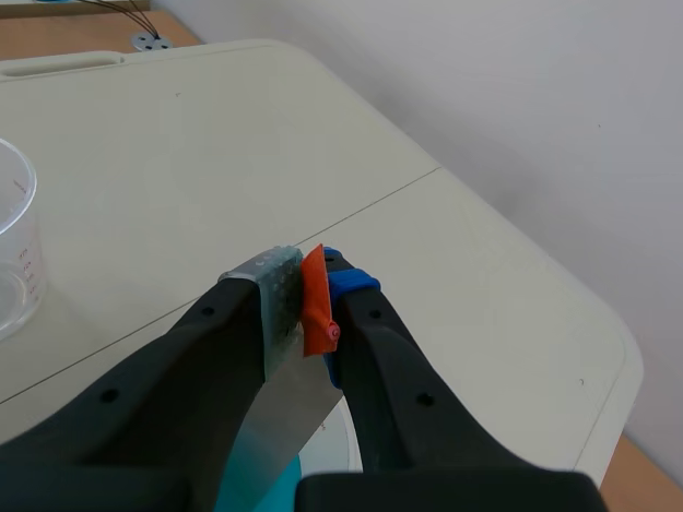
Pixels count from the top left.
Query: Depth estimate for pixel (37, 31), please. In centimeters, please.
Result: It's roughly 72 cm from the lens.
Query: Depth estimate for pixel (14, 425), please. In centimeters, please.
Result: It's roughly 21 cm from the lens.
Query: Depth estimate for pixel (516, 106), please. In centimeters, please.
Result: It's roughly 52 cm from the lens.
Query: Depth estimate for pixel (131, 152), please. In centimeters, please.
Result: It's roughly 34 cm from the lens.
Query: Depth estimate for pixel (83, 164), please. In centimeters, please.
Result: It's roughly 32 cm from the lens.
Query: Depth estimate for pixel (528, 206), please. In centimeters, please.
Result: It's roughly 56 cm from the lens.
